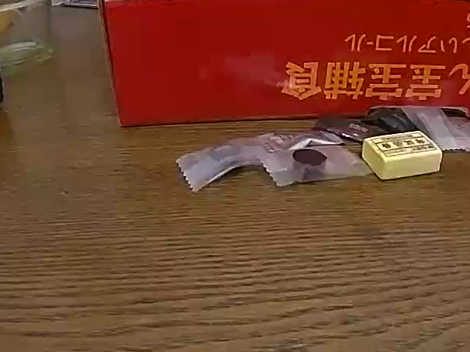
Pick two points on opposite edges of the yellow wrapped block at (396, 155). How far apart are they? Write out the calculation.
Real size ≈ 3.6 cm
Edge pixels: (364, 160), (441, 150)
Apparent size = √((441 - 364)² + (160 - 150)²) = 78 px
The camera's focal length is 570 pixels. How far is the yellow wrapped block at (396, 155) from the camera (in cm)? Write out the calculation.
Depth = focal length × real size / apparent size = 570 × 3.6 / 78 = 26.3 cm
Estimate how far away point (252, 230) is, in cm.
21.8
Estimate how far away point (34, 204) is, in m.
0.232
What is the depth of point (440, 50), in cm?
27.1
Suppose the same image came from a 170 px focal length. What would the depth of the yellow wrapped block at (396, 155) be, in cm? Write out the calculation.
Depth = focal length × real size / apparent size = 170 × 3.6 / 78 = 7.8 cm
